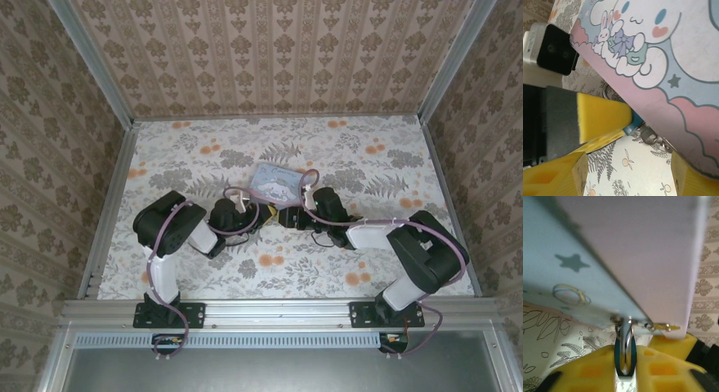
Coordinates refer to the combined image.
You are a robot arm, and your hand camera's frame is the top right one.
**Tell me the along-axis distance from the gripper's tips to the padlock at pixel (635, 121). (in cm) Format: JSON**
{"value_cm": 3.0}

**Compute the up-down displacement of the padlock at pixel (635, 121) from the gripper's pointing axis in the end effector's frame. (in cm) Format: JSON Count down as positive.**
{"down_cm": -0.7}

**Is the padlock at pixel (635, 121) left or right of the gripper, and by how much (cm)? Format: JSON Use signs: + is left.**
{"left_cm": -0.4}

